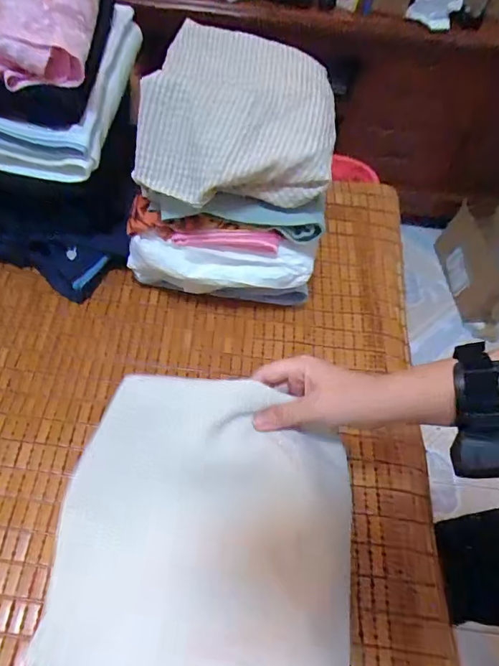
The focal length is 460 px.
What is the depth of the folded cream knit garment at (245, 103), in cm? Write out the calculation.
Edge pixels: (137, 116), (334, 116)
Physical size ≈ 23.6 cm
Size in the image = 334 - 137 = 197 px
Depth = focal length × physical size / size in the image = 460 × 23.6 / 197 = 55.1 cm
